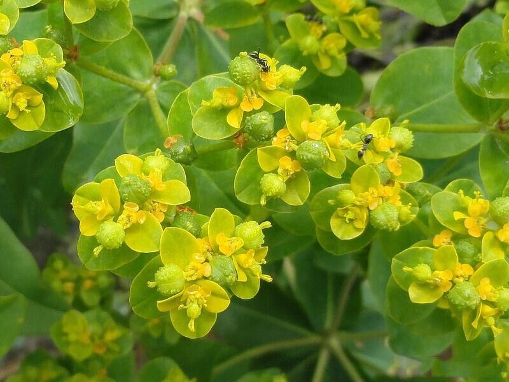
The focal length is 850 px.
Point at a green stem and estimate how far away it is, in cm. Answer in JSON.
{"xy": [266, 351], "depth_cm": 19.4}
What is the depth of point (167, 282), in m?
0.120
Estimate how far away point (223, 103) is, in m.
0.130
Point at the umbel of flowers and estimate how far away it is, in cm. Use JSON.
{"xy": [202, 272], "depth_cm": 12.2}
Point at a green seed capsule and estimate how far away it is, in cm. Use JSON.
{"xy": [168, 279], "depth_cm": 12.0}
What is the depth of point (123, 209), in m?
0.126
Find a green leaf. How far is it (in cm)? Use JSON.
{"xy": [425, 100], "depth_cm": 16.3}
